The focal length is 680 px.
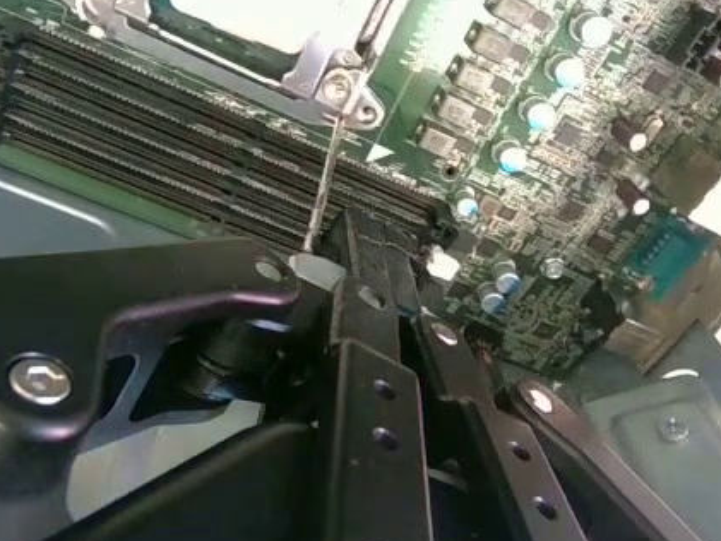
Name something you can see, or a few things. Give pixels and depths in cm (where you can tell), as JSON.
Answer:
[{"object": "screw", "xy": [343, 86], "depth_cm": 19.6}, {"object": "cpu cover", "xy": [345, 52], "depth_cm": 19.1}, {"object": "green motherboard", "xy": [434, 26], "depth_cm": 19.4}, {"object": "locking lever", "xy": [321, 197]}]

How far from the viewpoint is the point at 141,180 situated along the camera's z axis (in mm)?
211

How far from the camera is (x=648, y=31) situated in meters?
0.198

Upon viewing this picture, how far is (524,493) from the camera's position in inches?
3.32

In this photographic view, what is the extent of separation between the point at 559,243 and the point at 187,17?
5.41 inches

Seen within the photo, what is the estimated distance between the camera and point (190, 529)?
2.56 inches

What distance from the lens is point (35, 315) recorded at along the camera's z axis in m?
0.075

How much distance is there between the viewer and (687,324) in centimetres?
21.7

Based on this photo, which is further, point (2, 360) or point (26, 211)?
point (26, 211)

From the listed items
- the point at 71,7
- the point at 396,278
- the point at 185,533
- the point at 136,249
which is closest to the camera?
the point at 185,533

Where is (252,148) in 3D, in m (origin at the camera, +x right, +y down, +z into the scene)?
(-0.033, -0.037, 0.208)

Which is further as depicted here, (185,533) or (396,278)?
(396,278)

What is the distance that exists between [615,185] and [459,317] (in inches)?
2.67

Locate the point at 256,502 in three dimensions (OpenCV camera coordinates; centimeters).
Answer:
(-1.1, 2.5, 7.2)

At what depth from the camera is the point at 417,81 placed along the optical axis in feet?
0.661

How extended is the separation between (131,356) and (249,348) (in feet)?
0.070

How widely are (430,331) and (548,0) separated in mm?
115

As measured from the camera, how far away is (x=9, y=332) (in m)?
0.071
